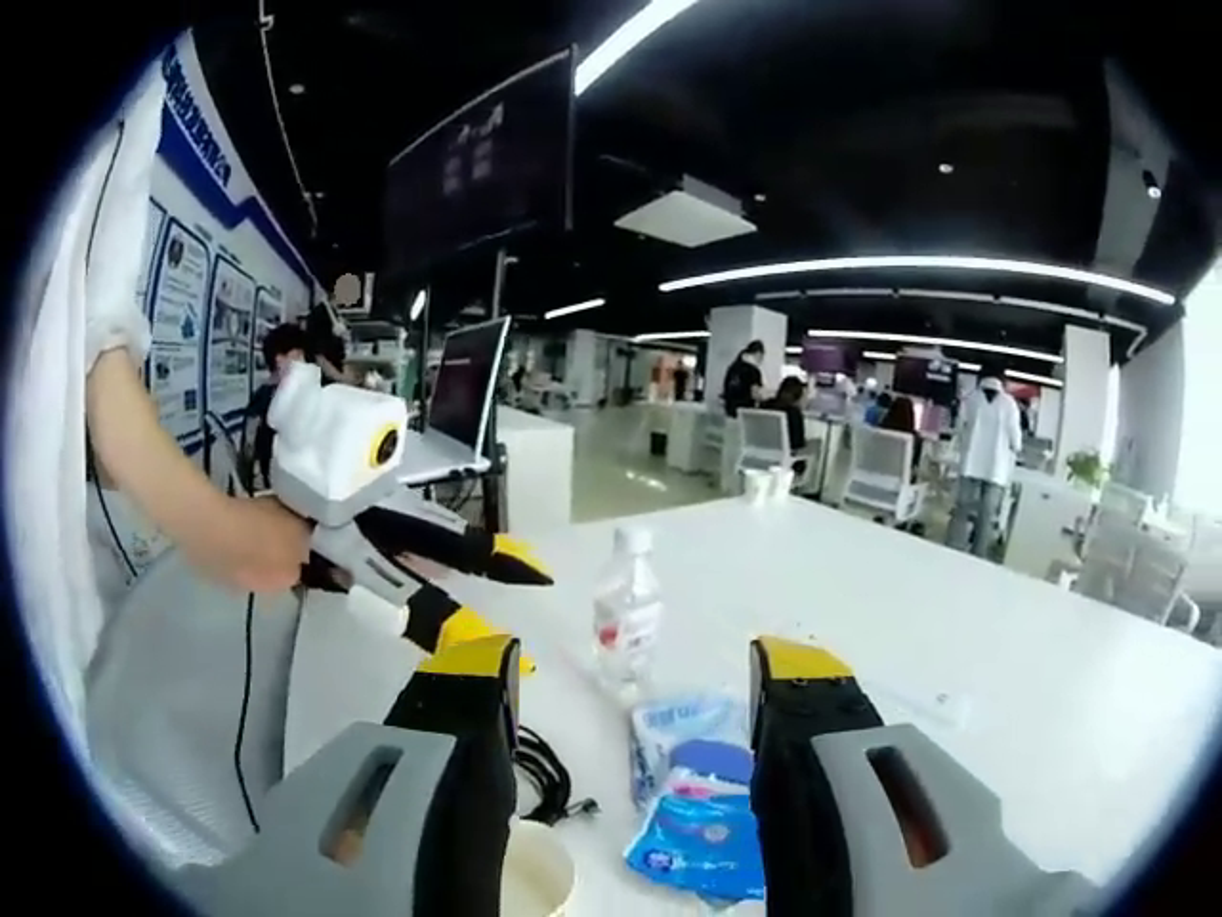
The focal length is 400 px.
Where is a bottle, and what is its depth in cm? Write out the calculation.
Pixel: (631, 597)
Edge pixels: (594, 610), (661, 610)
Span in the image = 661 - 594 = 67 px
Actual span ≈ 5.9 cm
Depth = focal length × actual span / span in the image = 400 × 5.9 / 67 = 35.2 cm
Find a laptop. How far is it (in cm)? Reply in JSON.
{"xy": [440, 453], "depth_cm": 67.3}
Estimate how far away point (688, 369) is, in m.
5.40
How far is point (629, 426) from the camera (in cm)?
515.8
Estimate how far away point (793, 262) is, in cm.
382.5
